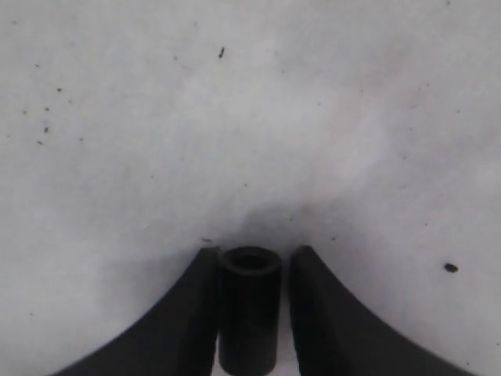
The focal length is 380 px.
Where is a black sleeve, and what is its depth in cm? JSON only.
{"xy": [248, 310], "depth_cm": 10.5}
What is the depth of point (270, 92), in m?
0.112
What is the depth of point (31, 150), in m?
0.114
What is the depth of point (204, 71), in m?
0.110
